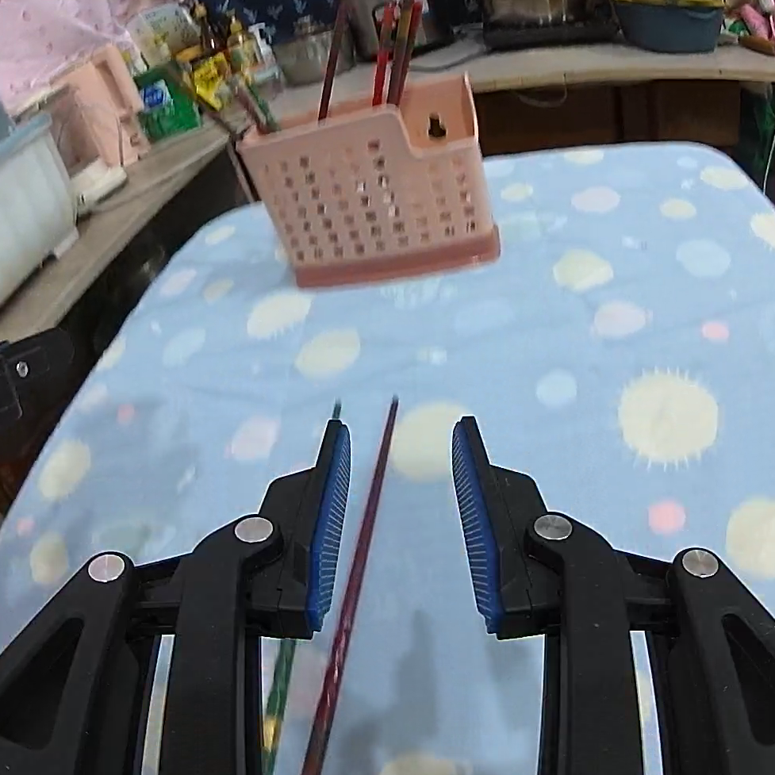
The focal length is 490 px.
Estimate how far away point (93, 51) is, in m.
0.861
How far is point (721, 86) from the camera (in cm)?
71.7
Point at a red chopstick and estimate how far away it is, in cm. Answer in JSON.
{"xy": [328, 700], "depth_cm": 17.5}
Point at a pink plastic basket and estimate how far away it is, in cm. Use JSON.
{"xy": [367, 198], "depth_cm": 38.0}
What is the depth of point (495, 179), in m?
0.516
